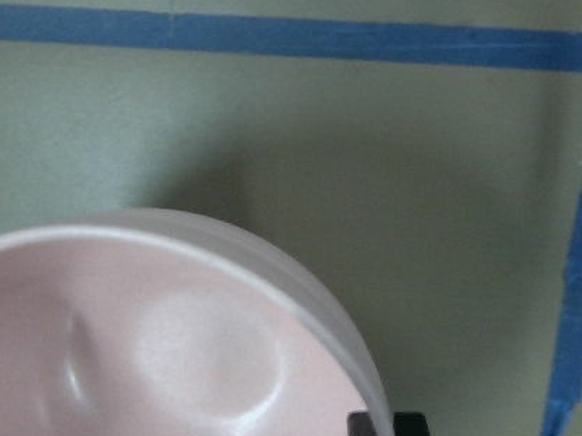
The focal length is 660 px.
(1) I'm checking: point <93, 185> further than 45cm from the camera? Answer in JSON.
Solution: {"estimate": false}
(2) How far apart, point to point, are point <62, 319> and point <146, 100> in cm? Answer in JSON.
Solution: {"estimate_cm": 6.9}
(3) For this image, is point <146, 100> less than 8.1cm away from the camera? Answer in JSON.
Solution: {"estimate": false}
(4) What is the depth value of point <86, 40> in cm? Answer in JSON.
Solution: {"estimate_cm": 18.7}
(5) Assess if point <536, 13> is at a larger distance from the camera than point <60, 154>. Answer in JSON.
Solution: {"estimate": false}
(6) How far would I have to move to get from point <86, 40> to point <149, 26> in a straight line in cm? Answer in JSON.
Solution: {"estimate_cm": 1.9}
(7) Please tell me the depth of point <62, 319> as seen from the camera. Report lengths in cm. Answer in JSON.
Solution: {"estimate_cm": 19.8}
